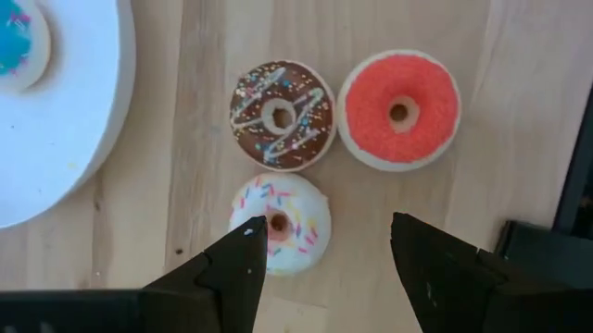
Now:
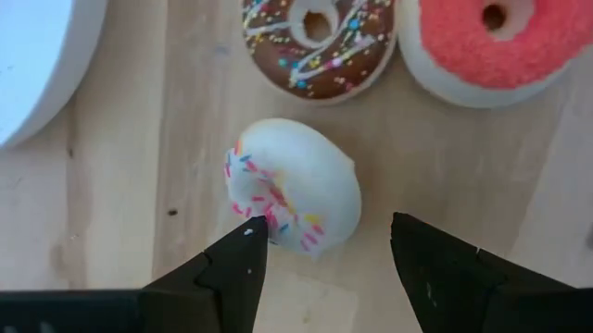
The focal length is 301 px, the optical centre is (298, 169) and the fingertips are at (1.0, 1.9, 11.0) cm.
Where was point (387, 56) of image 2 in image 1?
[330, 140]
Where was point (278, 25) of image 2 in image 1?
[254, 121]
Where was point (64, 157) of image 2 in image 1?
[91, 210]
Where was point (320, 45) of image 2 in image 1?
[284, 132]
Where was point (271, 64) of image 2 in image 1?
[251, 147]
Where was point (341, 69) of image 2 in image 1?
[298, 151]
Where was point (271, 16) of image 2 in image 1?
[250, 115]
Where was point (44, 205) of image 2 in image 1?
[72, 248]
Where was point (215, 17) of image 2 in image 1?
[210, 107]
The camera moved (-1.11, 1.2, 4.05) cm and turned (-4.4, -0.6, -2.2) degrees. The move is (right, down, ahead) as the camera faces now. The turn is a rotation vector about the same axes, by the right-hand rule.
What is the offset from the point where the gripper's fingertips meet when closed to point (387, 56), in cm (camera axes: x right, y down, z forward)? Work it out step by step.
Same point in image 1: (330, 140)
Lens distortion: small
With the camera's turn undone = (330, 140) rotated by (4.4, 0.6, 2.2) degrees = (335, 118)
Shift in y = 118 - 56 = 62 px
Pixels from centre = 118 - 169 = -51 px
Depth = (focal length × move down - pixels from centre × move ahead) / shift = (301 × 1.2 - (-51) × 4.05) / 62 = (361.2 - (-206.55)) / 62 = 567.75 / 62 = 9.2 cm
Right of the camera = (x - centre x) × depth / focal length = (387 - 298) × 9.2 / 301 = 2.7 cm
Down from the camera = (y - centre y) × depth / focal length = (56 - 169) × 9.2 / 301 = -3.5 cm
From the fingertips = (right, down, depth) - fingertips = (2.7, -3.5, 9.2) - (1.0, 1.9, 11.0) = (1.7, -5.4, -1.8) cm
Between the fingers? no
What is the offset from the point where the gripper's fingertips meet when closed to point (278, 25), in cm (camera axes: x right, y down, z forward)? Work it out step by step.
Same point in image 1: (254, 121)
Lens distortion: small
With the camera's turn undone = (254, 121) rotated by (4.4, 0.6, 2.2) degrees = (259, 95)
Shift in y = 95 - 25 = 70 px
Pixels from centre = 95 - 169 = -74 px
Depth = (focal length × move down - pixels from centre × move ahead) / shift = (301 × 1.2 - (-74) × 4.05) / 70 = (361.2 - (-299.7)) / 70 = 660.9 / 70 = 9.4 cm
Right of the camera = (x - centre x) × depth / focal length = (278 - 298) × 9.4 / 301 = -0.6 cm
Down from the camera = (y - centre y) × depth / focal length = (25 - 169) × 9.4 / 301 = -4.5 cm
From the fingertips = (right, down, depth) - fingertips = (-0.6, -4.5, 9.4) - (1.0, 1.9, 11.0) = (-1.6, -6.4, -1.6) cm
Between the fingers? no
